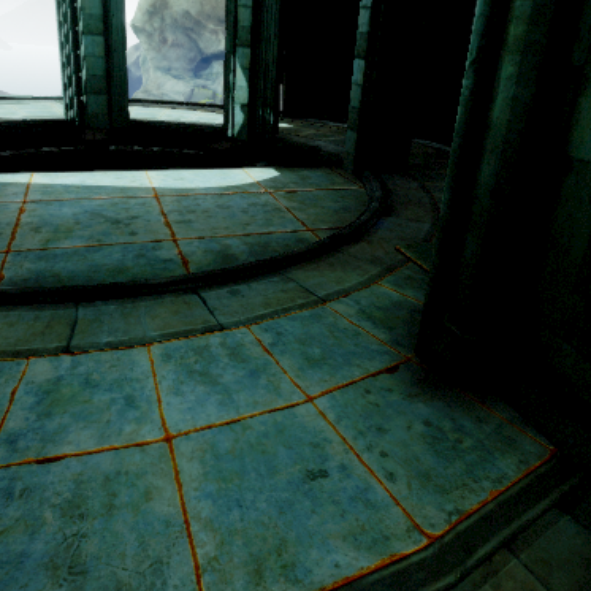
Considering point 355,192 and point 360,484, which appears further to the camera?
point 355,192

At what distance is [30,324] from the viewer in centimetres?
381

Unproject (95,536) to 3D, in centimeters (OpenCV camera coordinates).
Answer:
(-87, 103, 241)

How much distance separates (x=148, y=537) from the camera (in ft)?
7.94

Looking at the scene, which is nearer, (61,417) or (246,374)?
(61,417)

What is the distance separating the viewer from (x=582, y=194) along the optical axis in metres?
2.80

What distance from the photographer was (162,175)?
25.7 feet

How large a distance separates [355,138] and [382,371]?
18.8ft

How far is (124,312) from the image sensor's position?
403cm

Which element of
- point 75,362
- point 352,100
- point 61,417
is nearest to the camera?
point 61,417

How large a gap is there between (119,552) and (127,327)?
5.93ft

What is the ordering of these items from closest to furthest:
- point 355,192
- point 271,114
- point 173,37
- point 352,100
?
point 355,192
point 352,100
point 271,114
point 173,37

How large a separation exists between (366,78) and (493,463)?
262 inches

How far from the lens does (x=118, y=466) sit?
2745mm

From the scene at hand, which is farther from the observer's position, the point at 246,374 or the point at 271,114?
the point at 271,114

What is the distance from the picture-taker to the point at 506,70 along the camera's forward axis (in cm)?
277

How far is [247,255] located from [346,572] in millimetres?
3444

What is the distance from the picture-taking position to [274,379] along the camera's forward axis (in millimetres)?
3451

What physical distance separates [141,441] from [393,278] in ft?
9.45

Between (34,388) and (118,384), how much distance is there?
1.59 feet

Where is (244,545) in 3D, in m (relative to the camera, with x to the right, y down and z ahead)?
(-0.22, 1.07, 2.42)

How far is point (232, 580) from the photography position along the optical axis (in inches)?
89.9

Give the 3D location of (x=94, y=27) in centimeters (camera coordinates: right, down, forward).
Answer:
(-414, -551, 974)
